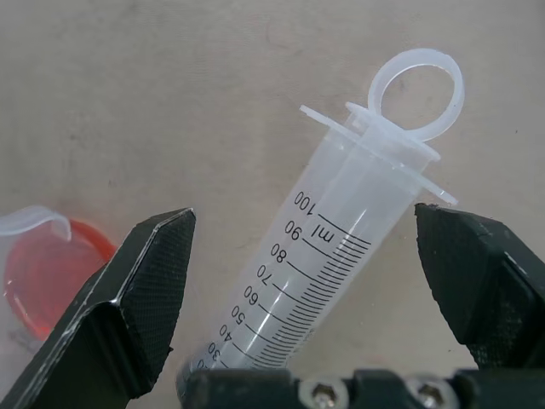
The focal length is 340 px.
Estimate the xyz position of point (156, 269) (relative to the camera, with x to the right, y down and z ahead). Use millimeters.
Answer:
(-25, 14, 72)

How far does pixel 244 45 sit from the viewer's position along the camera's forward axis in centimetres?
13.5

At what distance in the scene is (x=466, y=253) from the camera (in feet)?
0.242

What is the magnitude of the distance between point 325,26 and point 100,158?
115 millimetres

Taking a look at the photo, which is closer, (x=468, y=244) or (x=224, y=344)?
(x=468, y=244)

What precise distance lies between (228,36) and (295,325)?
0.379ft

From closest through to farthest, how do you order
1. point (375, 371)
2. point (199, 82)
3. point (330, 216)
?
1. point (375, 371)
2. point (330, 216)
3. point (199, 82)

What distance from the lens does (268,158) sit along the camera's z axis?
14.0cm

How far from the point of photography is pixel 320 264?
0.108m

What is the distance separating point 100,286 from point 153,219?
24mm

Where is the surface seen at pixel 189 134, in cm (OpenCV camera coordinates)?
(-3.5, -3.1, 14.4)

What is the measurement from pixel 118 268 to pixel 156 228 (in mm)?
13

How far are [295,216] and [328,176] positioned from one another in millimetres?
17

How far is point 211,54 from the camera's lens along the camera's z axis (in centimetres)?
13.7

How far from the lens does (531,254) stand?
65 millimetres

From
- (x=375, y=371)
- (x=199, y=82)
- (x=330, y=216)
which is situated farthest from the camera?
(x=199, y=82)

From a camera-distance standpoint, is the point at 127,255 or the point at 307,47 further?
the point at 307,47

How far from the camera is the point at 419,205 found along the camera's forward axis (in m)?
0.102

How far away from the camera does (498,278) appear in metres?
0.065

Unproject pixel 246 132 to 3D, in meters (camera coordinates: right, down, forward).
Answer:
(-0.010, -0.031, 0.140)

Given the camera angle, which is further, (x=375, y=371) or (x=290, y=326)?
(x=290, y=326)

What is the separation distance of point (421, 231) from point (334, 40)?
0.080m

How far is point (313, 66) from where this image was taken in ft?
0.428
